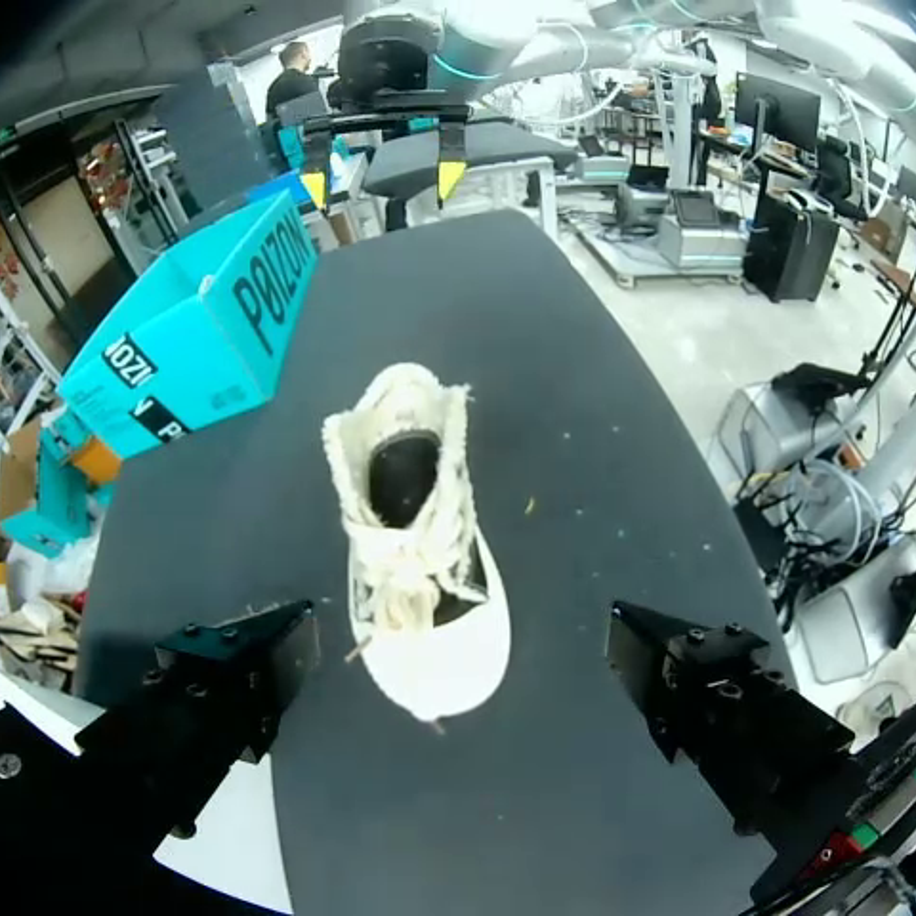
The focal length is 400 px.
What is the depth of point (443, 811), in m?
0.182
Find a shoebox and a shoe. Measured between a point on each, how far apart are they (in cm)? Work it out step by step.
Shoebox: pixel (184, 357), depth ≈ 34.0 cm
Shoe: pixel (430, 602), depth ≈ 20.0 cm
Offset across the image ≈ 33.2 cm
Depth offset = 34.0 - 20.0 = 14.0 cm
Total distance = √(offset across the image² + depth offset²) = √(33.2² + 14.0²) = 36.0 cm
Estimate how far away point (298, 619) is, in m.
0.087
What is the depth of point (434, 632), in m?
0.199
